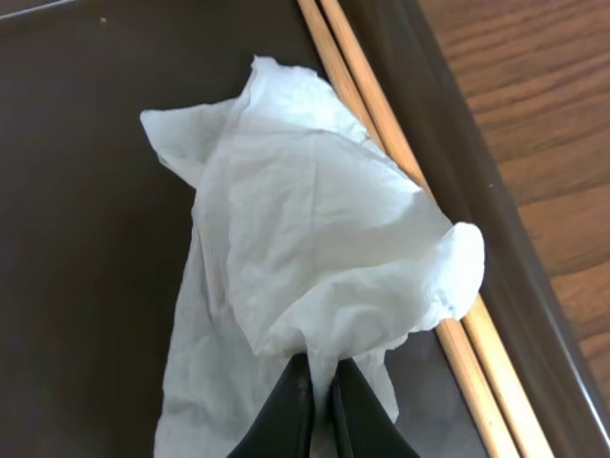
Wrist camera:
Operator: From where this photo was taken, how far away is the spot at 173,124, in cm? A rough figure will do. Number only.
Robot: 12
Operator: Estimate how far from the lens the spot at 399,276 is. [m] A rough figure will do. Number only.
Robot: 0.10
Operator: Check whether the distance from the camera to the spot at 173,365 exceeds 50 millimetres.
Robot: yes
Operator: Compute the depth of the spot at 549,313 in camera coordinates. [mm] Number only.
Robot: 123
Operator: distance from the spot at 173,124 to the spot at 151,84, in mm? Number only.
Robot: 15
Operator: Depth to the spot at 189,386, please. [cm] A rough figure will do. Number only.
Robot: 10
